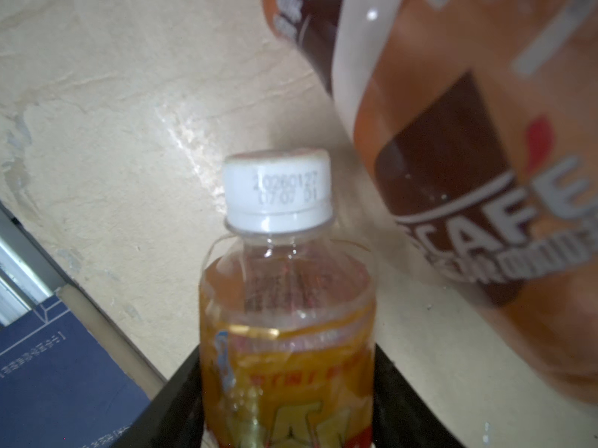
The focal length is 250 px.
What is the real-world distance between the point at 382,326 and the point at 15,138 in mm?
175

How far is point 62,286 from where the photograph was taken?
124mm

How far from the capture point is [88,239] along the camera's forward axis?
11.1 cm

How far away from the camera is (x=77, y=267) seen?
0.381ft

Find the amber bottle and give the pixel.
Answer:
[286,338]

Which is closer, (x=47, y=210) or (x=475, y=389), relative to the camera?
(x=47, y=210)

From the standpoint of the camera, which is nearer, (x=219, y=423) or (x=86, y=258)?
(x=219, y=423)

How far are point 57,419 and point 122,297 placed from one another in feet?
0.277

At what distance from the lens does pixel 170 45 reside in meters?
0.085

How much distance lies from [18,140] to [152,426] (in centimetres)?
11.8

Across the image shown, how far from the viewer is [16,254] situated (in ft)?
0.390

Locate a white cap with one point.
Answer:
[276, 194]

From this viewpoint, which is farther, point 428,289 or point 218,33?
point 428,289

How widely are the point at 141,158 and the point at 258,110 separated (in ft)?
0.167

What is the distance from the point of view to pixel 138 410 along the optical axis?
131mm

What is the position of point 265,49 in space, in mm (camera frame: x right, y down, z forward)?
(-12, -56, 85)

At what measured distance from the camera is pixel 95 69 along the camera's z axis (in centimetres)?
8.8

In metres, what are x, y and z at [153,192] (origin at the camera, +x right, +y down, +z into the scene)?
(-0.061, -0.012, 0.103)

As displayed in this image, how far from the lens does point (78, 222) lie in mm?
109
